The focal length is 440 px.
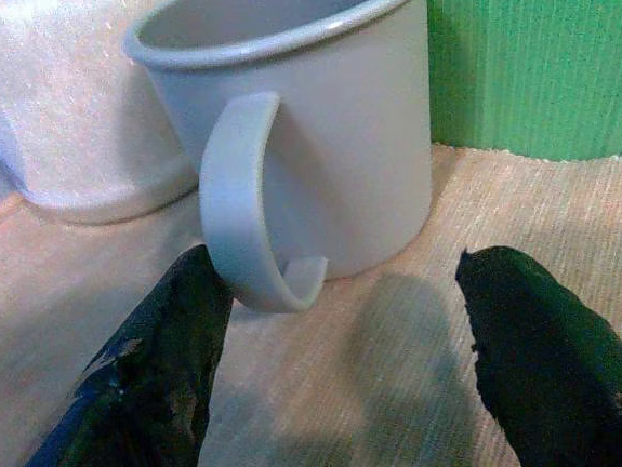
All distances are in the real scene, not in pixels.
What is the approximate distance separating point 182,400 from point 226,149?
0.148ft

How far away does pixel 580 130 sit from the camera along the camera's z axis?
0.153 m

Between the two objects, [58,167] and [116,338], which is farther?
[58,167]

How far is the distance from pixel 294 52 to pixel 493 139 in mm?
110

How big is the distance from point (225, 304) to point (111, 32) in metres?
0.115

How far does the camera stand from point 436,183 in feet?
0.554

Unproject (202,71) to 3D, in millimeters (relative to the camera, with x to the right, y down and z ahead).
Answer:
(-24, -35, 95)

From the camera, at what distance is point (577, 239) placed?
0.448 ft

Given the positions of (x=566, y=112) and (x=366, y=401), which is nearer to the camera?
(x=366, y=401)

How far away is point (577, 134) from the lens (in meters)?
0.154

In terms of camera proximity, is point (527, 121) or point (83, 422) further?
point (527, 121)

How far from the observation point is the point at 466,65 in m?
0.157

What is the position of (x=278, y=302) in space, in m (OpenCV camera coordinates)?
(-0.007, 0.015, 0.093)

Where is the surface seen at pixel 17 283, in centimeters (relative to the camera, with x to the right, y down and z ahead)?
(-12.4, 2.1, 18.7)

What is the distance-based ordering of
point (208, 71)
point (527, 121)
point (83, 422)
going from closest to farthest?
point (83, 422) < point (208, 71) < point (527, 121)

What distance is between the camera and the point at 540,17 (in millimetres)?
136

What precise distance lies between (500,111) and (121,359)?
0.503 ft

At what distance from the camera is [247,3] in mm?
155

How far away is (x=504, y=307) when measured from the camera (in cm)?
7.9

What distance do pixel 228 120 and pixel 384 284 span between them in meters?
0.075

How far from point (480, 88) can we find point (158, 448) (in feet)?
0.503

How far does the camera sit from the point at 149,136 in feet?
0.587

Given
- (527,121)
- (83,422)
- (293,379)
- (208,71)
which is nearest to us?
(83,422)
